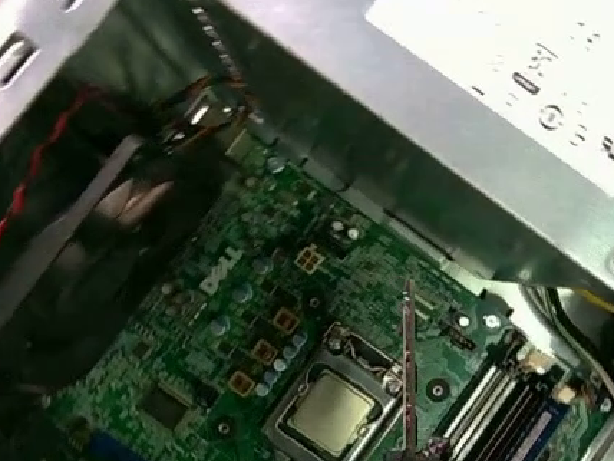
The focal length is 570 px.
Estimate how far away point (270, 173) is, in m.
0.281
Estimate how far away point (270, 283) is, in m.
0.280
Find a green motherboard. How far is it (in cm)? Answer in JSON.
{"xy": [152, 451], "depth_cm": 27.4}
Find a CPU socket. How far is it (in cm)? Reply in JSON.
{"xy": [327, 422], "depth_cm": 27.3}
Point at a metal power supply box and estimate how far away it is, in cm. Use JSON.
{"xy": [505, 68], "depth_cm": 14.4}
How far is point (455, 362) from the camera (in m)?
0.284
